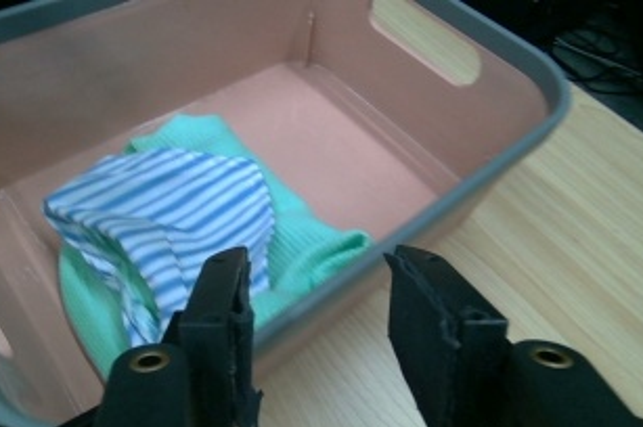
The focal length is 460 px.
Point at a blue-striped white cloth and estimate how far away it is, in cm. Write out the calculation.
Position in the image: (166, 204)
Edge pixels: (93, 267), (265, 185)
Apparent size = √((265 - 93)² + (267 - 185)²) = 191 px
True size ≈ 9.4 cm
Depth = focal length × true size / apparent size = 460 × 9.4 / 191 = 22.6 cm
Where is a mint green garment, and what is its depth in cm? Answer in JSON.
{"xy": [315, 248], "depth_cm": 21.7}
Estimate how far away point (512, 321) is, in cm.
24.5
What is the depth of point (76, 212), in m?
0.217
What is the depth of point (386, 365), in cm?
22.5
